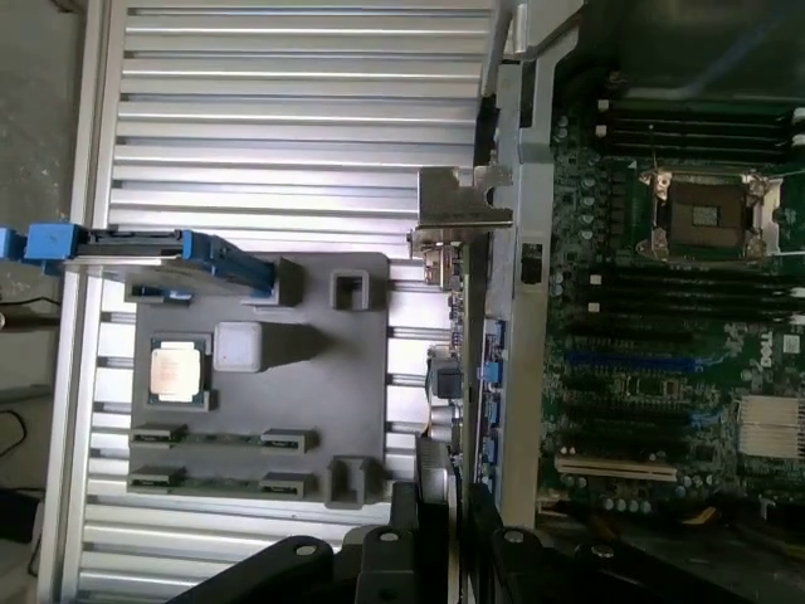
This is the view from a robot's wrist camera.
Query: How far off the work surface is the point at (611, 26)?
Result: Its height is 4.2 in.
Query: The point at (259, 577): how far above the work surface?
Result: It's 12.6 in up.
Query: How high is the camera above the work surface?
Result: It's 15.8 in up.
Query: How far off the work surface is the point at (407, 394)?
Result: It's 0.0 in up.
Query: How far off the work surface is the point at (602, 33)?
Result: It's 3.9 in up.
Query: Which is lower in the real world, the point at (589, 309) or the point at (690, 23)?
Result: It's the point at (589, 309).
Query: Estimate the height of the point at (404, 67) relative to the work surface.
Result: It's 0.0 in up.
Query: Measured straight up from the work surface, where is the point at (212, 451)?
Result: Its height is 0.8 in.
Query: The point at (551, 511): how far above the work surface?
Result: It's 1.0 in up.
